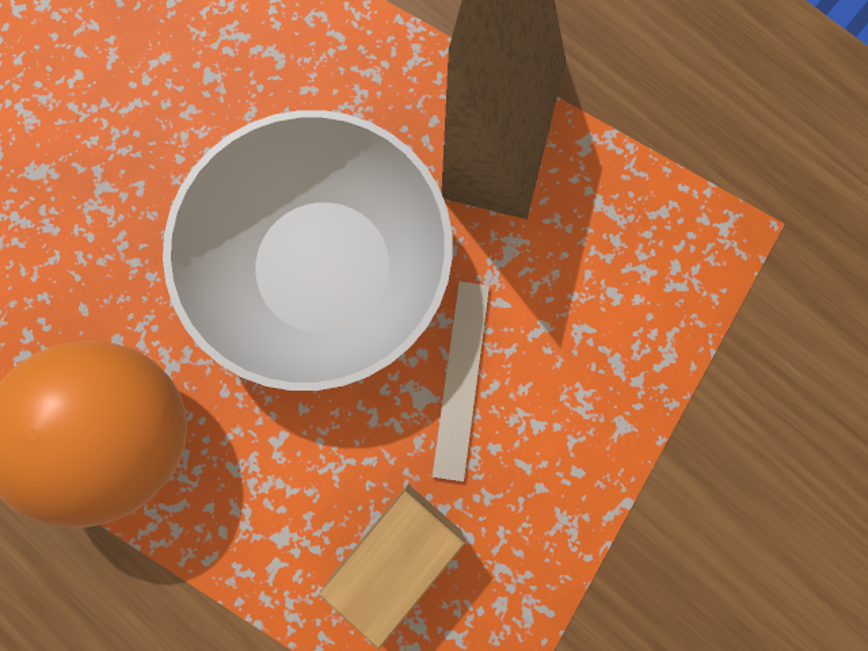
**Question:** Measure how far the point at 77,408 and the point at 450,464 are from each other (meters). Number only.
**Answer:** 0.137

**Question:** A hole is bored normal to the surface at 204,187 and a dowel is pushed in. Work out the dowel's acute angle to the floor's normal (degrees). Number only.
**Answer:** 70

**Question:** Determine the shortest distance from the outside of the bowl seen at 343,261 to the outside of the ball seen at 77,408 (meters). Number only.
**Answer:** 0.017

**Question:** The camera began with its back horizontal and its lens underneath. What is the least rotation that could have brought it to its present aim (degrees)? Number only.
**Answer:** 8

